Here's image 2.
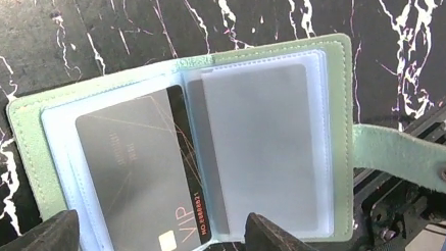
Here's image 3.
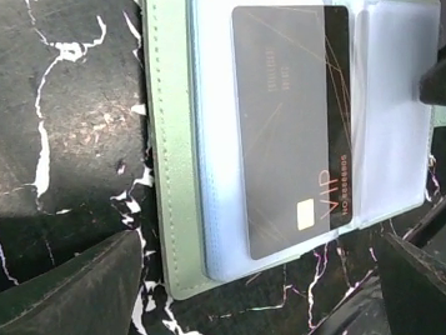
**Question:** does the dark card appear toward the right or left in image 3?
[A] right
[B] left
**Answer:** A

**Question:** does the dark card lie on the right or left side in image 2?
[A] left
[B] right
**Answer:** A

